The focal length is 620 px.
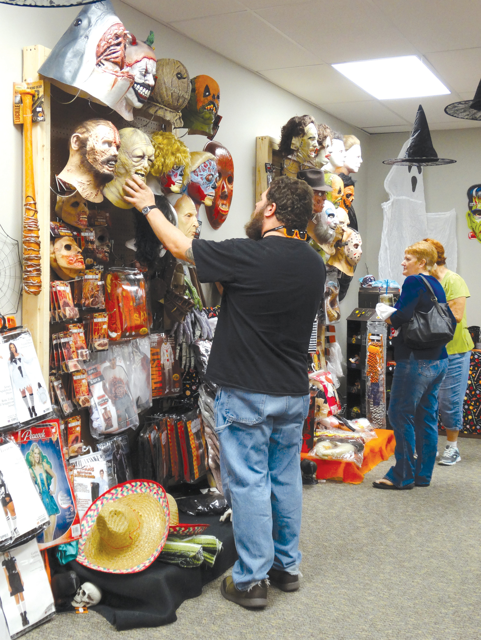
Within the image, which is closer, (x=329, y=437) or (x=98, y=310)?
(x=98, y=310)

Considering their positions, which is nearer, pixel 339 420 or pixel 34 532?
pixel 34 532

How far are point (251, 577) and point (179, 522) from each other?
0.62m

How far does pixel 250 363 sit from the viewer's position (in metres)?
2.21

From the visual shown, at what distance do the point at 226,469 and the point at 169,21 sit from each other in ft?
7.81

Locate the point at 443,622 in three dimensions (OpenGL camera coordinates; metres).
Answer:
(0.73, -1.09, -2.21)

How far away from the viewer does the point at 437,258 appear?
385cm

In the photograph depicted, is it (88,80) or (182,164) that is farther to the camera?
(182,164)

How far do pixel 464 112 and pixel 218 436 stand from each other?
6.92 feet

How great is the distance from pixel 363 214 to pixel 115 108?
439cm

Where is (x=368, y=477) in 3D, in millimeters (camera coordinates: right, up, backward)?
(813, -1004, -3912)

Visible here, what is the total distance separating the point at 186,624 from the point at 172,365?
51.2 inches

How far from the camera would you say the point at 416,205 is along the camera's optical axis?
19.7ft

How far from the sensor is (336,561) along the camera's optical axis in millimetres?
2680

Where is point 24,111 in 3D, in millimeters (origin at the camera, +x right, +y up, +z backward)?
(-804, 778, -2291)

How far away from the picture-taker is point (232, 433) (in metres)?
2.23

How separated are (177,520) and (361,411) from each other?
9.52 ft

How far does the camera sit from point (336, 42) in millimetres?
3672

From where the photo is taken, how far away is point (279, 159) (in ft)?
14.8

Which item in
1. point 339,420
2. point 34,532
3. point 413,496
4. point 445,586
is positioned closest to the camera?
point 34,532

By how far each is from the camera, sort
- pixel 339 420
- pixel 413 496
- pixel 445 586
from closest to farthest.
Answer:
pixel 445 586, pixel 413 496, pixel 339 420

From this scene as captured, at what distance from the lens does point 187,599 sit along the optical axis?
7.59 feet

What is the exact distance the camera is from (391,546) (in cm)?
287
